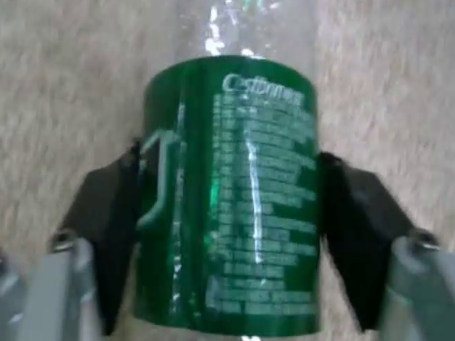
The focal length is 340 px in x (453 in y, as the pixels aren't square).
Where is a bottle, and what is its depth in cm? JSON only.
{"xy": [227, 303], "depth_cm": 8.6}
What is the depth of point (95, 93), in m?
0.123
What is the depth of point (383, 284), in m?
0.085
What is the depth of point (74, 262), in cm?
7.5
